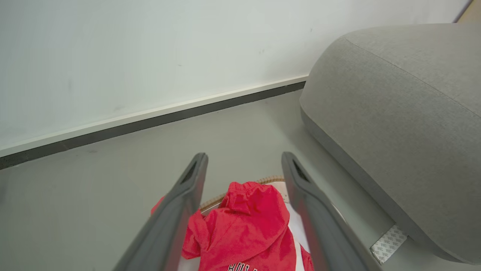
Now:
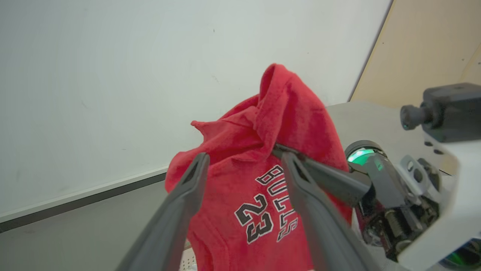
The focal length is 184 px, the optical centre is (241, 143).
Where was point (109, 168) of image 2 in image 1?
[163, 88]
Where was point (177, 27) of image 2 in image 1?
out of view
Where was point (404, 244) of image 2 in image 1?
out of view
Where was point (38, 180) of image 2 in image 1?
[91, 96]
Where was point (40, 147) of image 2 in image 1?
[86, 54]
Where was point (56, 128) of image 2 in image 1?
[100, 28]
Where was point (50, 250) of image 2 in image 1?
[112, 170]
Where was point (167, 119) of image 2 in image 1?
[227, 27]
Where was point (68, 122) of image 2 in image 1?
[113, 20]
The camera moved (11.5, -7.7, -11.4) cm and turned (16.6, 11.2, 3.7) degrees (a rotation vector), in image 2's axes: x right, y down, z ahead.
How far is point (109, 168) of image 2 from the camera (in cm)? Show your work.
Match in image 1: (163, 88)
Lens distortion: small
Corrected for the turn = (163, 88) rotated by (-16.6, -11.2, -3.7) degrees = (118, 147)
Disparity in y = 147 − 168 = -21 px
Pixels from centre = 147 − 143 = 4 px
Depth = (focal length × move down − pixels from centre × move ahead) / disparity = (184 × (-7.7) − 4 × (-11.4)) / (-21) = (-1416.8 − (-45.6)) / (-21) = -1371.2 / (-21) = 65.3 cm
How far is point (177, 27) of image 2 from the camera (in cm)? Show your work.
Match in image 1: out of view, so can't triangulate
Depth ≈ 56.4 cm
